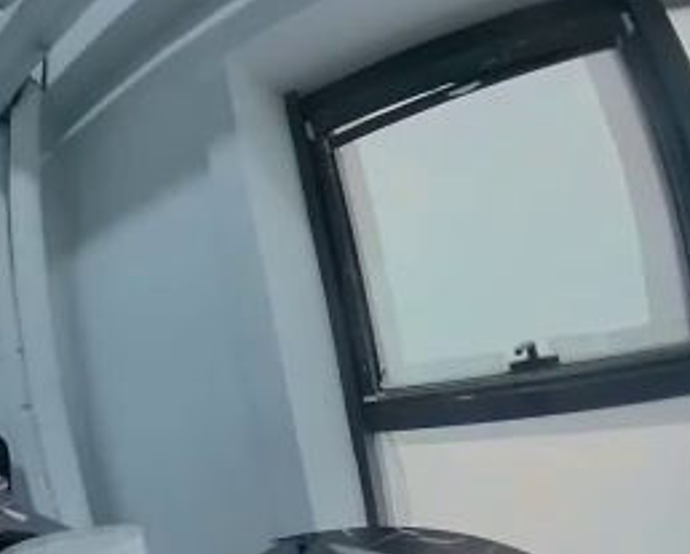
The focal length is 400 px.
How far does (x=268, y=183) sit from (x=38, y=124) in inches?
31.07

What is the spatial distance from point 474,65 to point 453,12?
0.138 metres

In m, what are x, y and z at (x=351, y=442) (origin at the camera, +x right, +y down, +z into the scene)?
(0.022, 0.426, 0.982)

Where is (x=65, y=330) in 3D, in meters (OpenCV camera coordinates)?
(-0.914, 0.151, 1.132)

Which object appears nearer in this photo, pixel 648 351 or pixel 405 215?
pixel 648 351

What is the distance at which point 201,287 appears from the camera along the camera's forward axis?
0.891 meters

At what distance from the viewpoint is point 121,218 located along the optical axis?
3.413 feet

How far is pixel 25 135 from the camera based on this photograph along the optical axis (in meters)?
0.970

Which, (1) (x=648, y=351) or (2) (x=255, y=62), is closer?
(1) (x=648, y=351)

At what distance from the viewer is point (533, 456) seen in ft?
2.948

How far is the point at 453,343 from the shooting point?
102.3 cm

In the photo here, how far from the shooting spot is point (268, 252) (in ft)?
2.773

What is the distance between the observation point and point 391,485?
1024 millimetres

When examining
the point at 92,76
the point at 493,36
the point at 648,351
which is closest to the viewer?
the point at 648,351

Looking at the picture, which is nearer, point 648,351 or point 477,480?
point 648,351

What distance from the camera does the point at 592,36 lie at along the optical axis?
84.2 cm

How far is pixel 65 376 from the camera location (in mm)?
1123

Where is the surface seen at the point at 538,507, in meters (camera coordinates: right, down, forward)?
(0.512, 0.567, 0.883)

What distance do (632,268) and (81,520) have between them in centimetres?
153.6

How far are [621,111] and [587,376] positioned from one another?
635 mm

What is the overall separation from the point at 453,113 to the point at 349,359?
0.689 m

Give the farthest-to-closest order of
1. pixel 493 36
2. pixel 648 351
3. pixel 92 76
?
pixel 92 76 → pixel 493 36 → pixel 648 351

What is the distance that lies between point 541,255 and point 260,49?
82.3cm
